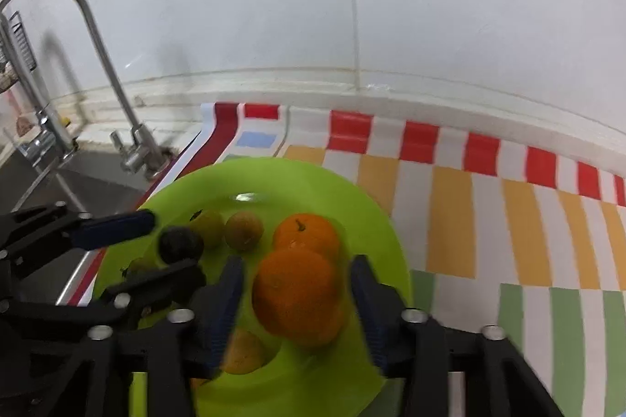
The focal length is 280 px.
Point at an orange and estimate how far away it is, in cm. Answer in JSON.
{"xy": [304, 230], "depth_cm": 16.0}
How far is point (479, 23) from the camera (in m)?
0.173
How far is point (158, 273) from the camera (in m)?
0.116
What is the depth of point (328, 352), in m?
0.135
